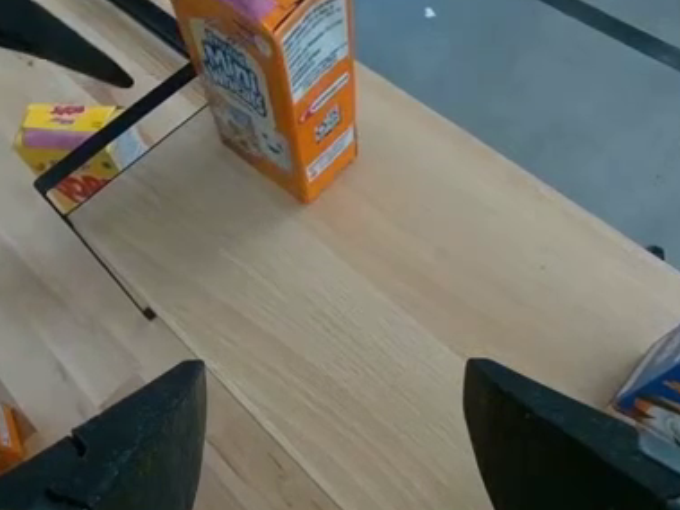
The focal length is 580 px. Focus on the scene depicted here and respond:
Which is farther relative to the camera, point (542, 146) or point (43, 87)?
point (542, 146)

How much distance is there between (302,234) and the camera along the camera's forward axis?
0.317m

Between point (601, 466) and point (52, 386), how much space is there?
44.7 centimetres

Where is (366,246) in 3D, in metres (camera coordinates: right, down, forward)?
(0.014, -0.004, 0.312)

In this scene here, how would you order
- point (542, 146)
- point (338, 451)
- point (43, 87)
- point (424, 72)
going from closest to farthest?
point (338, 451), point (43, 87), point (542, 146), point (424, 72)

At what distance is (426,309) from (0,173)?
17.59 inches

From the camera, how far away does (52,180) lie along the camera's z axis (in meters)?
0.299

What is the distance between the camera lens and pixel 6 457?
0.383 m

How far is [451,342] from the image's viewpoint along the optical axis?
0.938 feet

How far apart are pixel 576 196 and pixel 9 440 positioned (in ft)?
4.696

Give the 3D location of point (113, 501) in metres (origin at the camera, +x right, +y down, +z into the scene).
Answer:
(-0.025, 0.028, 0.062)

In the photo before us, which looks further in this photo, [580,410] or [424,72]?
[424,72]

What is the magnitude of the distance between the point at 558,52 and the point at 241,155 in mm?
1665

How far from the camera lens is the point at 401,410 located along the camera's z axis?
0.271 meters

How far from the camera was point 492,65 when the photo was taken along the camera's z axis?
1753mm

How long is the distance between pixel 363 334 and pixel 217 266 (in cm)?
8.6

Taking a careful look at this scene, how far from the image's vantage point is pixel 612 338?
285 millimetres

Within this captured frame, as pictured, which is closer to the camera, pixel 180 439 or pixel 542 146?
pixel 180 439

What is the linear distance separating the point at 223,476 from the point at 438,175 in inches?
9.82

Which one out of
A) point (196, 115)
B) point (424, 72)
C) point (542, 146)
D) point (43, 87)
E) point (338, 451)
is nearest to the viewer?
point (338, 451)

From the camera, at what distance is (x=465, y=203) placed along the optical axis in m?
0.322

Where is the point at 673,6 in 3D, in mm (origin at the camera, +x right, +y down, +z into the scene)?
(976, -729, 1833)

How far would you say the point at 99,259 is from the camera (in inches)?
12.39
